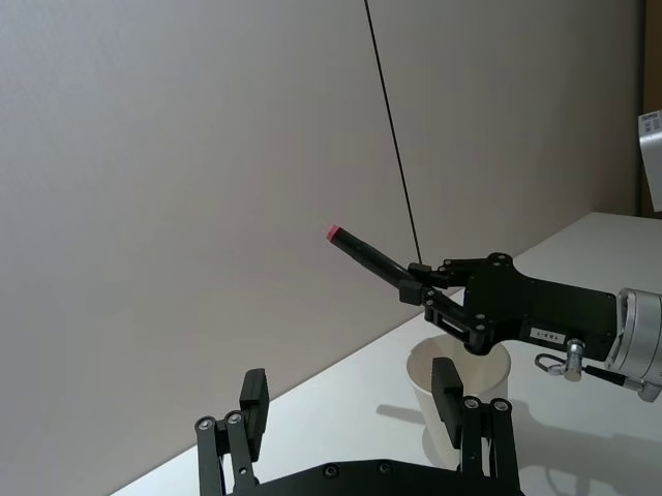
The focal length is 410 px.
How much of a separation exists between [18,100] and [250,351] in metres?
0.352

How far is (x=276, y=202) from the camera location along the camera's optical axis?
0.490 m

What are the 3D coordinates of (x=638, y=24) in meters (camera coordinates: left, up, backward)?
(-0.554, 0.394, -0.732)

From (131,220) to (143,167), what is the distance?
56 mm

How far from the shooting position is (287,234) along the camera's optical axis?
0.503 meters

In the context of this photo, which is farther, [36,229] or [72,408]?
[72,408]

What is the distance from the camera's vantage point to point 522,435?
1.279ft

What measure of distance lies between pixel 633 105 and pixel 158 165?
0.857 metres

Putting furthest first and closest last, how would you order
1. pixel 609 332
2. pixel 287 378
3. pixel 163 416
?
pixel 287 378 → pixel 163 416 → pixel 609 332

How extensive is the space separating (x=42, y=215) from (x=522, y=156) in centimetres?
66.3

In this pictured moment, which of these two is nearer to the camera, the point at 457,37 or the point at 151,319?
the point at 151,319

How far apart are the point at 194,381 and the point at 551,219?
649mm

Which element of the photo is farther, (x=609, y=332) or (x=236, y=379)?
(x=236, y=379)

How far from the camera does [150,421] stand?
1.535 feet

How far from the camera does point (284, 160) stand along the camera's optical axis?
48.5cm

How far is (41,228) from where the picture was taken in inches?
15.04

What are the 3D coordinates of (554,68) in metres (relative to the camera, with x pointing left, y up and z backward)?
(-0.363, 0.283, -0.660)

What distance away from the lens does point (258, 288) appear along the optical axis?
500mm

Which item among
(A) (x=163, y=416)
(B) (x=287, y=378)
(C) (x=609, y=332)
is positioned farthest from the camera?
(B) (x=287, y=378)

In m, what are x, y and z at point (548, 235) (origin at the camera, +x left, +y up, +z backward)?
(-0.395, 0.012, -0.741)

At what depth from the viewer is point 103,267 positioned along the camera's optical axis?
41.4 cm

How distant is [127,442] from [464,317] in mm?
414

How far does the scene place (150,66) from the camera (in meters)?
0.400
